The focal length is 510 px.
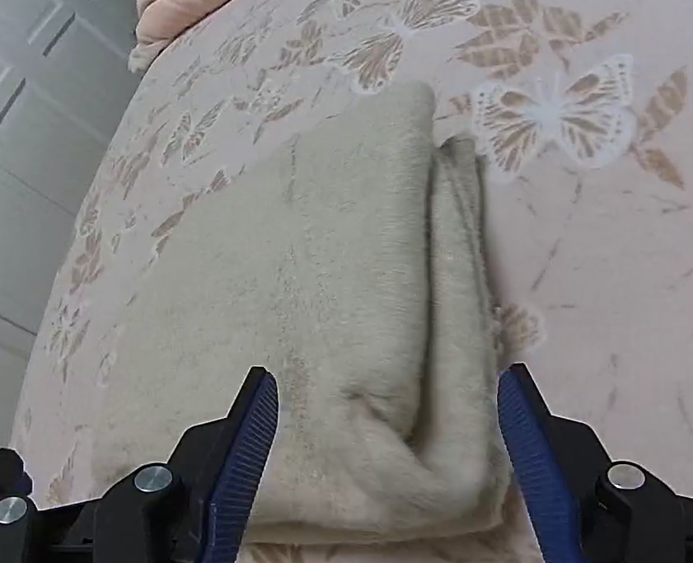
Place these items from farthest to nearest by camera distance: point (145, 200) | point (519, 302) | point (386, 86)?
point (145, 200) → point (386, 86) → point (519, 302)

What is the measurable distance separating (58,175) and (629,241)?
159.6cm

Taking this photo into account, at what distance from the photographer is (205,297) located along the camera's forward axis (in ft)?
0.935

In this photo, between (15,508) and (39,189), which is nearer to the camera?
(15,508)

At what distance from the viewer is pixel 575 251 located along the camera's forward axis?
0.219 m

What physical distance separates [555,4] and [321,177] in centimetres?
22.8

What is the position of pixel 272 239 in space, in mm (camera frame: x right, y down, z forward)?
(-40, -22, 272)

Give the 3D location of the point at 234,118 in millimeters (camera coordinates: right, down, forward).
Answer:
(-131, -185, 557)

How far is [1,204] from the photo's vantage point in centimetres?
119.4

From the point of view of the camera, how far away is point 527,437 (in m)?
0.095

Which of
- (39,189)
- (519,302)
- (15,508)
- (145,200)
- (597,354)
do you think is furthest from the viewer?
(39,189)

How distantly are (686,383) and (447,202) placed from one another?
128 mm

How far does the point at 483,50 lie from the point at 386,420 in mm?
291

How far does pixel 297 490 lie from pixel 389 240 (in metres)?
0.107

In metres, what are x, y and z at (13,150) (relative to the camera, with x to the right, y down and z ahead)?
(-1.006, -0.371, 1.258)

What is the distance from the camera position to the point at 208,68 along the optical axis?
2.383ft

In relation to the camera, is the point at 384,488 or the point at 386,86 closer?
the point at 384,488

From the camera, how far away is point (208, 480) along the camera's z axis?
0.268ft

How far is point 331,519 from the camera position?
0.574ft

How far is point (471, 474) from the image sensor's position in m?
0.152

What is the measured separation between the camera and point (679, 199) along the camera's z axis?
0.199 metres

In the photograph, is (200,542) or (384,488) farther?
(384,488)

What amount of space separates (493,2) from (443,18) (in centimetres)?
4.9
